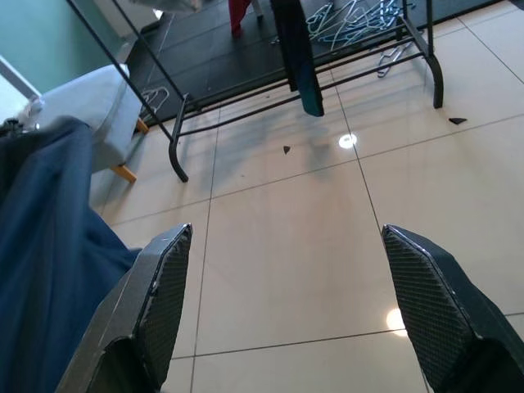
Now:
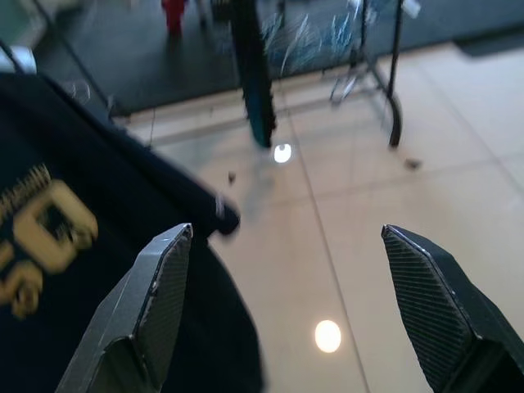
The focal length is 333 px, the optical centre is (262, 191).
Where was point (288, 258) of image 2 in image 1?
[336, 208]
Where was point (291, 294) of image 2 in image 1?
[339, 237]
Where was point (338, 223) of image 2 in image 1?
[382, 178]
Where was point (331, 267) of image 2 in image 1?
[374, 214]
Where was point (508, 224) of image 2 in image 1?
out of view
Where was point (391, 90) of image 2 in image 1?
[431, 53]
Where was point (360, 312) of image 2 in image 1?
hidden
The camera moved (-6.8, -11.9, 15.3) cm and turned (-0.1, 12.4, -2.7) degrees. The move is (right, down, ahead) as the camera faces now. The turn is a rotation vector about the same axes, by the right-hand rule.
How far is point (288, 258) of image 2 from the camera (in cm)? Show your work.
Same point in image 1: (336, 208)
Lens distortion: small
With the camera's turn undone = (336, 208) rotated by (0.1, -12.4, 2.7) degrees = (262, 209)
Parallax in y = 209 - 258 = -49 px
Pixels from centre = 209 - 191 = 18 px
Depth = (focal length × move down - pixels from centre × move ahead) / parallax = (333 × (-11.9) - 18 × 15.3) / (-49) = (-3962.7 - 275.4) / (-49) = -4238.1 / (-49) = 86.5 cm
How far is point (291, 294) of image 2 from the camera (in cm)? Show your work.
Same point in image 1: (339, 237)
Lens distortion: small
With the camera's turn undone = (339, 237) rotated by (0.1, -12.4, 2.7) degrees = (263, 237)
Parallax in y = 237 - 294 = -57 px
Pixels from centre = 237 - 191 = 46 px
Depth = (focal length × move down - pixels from centre × move ahead) / parallax = (333 × (-11.9) - 46 × 15.3) / (-57) = (-3962.7 - 703.8) / (-57) = -4666.5 / (-57) = 81.9 cm
